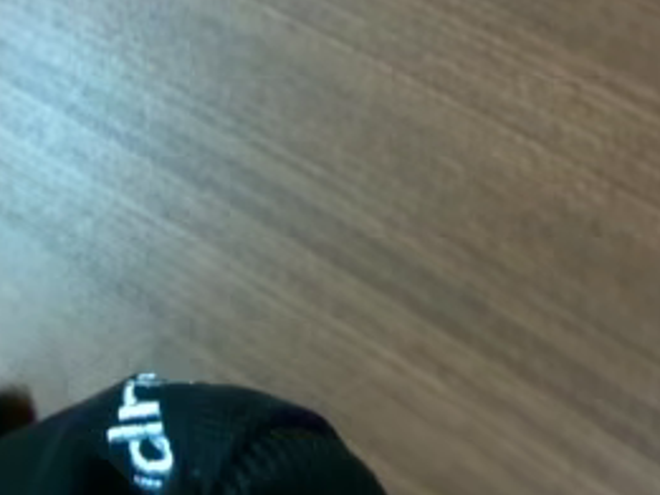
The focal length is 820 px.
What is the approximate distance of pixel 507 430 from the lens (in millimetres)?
251

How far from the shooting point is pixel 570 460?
249 millimetres

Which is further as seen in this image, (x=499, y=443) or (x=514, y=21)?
(x=514, y=21)

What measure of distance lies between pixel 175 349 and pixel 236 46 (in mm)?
103

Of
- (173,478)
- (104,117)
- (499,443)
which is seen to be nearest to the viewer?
(173,478)

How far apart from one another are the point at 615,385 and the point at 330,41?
0.137 metres

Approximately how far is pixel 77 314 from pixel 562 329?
0.150 meters

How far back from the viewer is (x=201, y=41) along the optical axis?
0.899 ft

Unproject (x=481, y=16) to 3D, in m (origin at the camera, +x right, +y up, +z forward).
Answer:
(0.048, 0.076, 0.272)

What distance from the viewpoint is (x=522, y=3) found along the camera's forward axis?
0.272m

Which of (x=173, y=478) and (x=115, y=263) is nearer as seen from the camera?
(x=173, y=478)

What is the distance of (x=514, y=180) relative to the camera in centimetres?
26.3

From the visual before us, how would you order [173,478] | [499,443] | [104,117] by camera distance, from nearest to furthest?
[173,478] < [499,443] < [104,117]

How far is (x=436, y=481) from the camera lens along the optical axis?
0.249 meters

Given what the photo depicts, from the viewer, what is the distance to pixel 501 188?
26.2 centimetres

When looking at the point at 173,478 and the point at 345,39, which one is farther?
the point at 345,39

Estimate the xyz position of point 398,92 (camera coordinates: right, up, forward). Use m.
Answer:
(0.021, 0.051, 0.269)

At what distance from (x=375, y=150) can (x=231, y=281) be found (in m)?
0.062

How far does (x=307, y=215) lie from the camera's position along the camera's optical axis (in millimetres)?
263

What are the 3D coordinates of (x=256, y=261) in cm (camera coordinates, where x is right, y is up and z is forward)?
(-2.4, -0.4, 26.1)

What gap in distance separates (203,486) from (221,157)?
0.191 m

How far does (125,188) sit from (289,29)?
0.077m

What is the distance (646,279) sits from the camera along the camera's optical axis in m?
0.257
